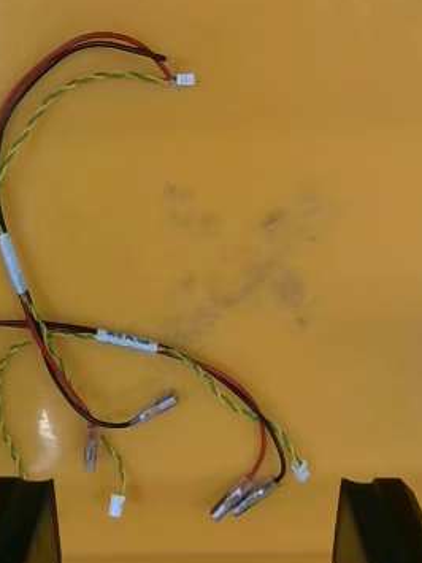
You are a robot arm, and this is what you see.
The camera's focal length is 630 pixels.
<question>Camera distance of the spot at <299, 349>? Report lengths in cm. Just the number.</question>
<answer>24.8</answer>
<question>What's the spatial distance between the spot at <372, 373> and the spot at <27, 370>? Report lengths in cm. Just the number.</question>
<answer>13.5</answer>
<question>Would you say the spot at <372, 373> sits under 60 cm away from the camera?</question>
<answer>yep</answer>
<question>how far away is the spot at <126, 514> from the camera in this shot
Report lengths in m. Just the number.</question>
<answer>0.280</answer>
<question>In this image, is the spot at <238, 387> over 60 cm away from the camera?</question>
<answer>nope</answer>
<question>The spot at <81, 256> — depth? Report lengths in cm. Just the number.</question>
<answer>23.3</answer>
